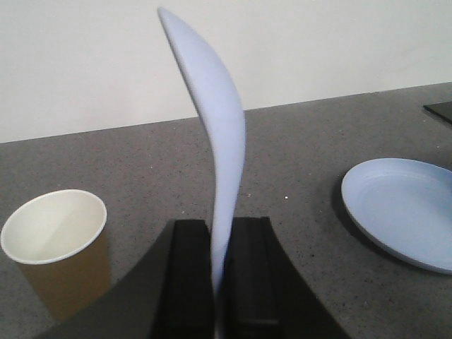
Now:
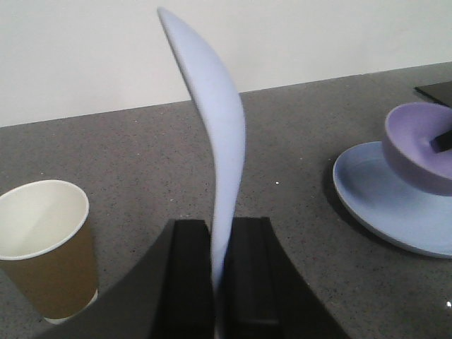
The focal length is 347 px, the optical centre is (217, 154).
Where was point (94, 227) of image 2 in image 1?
[109, 238]
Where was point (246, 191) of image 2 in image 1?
[255, 204]
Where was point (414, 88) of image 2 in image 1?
[423, 106]
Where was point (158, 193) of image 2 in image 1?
[170, 205]
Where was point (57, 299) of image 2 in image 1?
[73, 305]
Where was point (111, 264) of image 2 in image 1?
[124, 273]
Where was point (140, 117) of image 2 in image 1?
[154, 132]
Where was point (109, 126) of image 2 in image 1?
[124, 140]
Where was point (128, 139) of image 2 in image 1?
[142, 153]
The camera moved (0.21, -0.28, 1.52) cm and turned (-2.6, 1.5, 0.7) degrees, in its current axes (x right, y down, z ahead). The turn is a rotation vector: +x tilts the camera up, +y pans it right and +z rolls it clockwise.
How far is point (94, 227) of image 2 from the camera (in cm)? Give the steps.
Same point in image 1: (109, 238)
Lens distortion: small
Without the rotation = (109, 238) rotated by (2.6, -1.5, -0.7) degrees = (101, 223)
Parallax in x = 101 - 94 = 7 px, too small to triangulate
Depth ≈ 45.5 cm
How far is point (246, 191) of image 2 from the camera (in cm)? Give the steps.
Same point in image 1: (255, 204)
Lens distortion: small
Without the rotation = (255, 204) rotated by (2.6, -1.5, -0.7) degrees = (246, 188)
Parallax in y = 188 - 191 = -3 px, too small to triangulate
Depth ≈ 51.2 cm
